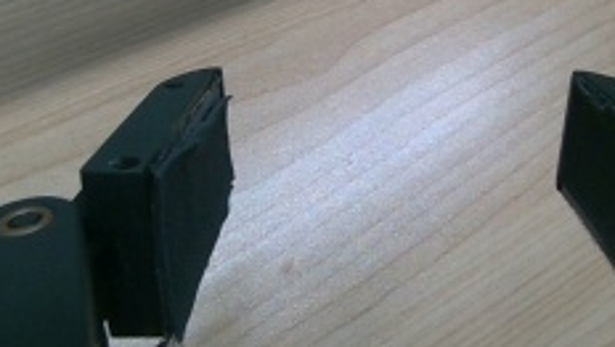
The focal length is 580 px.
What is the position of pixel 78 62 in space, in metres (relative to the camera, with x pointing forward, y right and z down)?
(0.171, -0.066, -0.033)

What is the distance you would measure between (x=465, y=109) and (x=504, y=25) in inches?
1.62

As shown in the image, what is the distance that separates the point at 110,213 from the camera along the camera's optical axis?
7.5 cm

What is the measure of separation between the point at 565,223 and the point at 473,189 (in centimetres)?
3.0

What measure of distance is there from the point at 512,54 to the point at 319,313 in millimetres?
110

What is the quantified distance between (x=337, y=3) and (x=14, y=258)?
0.146 m

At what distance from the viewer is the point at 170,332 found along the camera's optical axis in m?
0.082

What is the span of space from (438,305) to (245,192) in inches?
2.39

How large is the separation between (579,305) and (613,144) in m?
0.087

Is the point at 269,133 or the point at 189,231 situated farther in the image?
the point at 269,133

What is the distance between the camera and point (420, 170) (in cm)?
17.0

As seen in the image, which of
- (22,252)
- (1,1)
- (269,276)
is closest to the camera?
(22,252)

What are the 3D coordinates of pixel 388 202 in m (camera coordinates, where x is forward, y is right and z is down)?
(0.165, 0.023, 0.008)

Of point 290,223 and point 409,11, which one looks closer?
point 290,223

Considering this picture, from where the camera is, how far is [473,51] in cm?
18.9

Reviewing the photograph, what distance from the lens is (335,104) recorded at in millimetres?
175

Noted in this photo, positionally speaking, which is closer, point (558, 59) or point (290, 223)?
point (290, 223)

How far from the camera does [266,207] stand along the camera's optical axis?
0.161 m

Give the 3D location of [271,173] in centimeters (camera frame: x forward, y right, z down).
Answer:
(16.5, -1.0, 0.0)

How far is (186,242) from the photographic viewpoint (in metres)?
0.085

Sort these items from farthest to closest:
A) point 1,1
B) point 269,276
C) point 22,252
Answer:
point 1,1 → point 269,276 → point 22,252

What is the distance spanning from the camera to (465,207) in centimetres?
16.7

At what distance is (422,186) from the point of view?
168 mm
